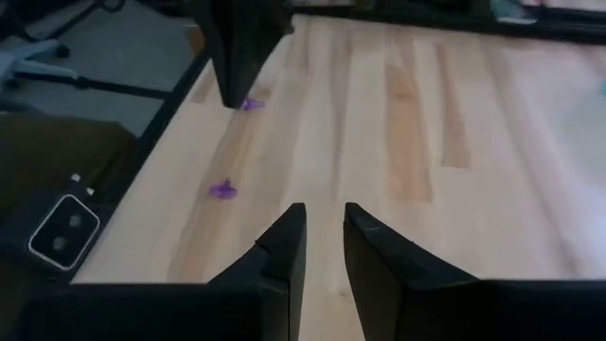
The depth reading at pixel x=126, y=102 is 63.7 inches.
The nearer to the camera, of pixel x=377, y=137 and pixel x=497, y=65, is pixel x=377, y=137.
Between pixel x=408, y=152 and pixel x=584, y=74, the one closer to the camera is pixel x=408, y=152.
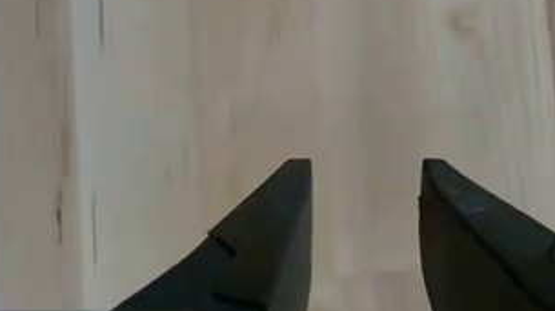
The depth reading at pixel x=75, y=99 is 8.7 inches.
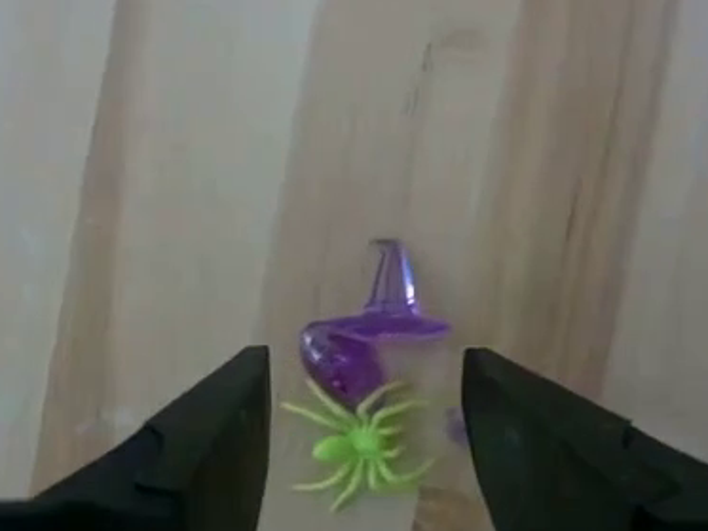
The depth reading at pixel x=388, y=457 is 5.5 inches.
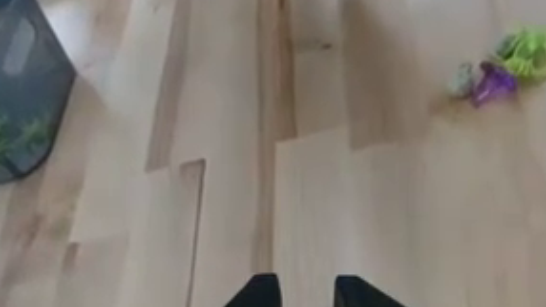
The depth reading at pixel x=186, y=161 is 14.8 inches.
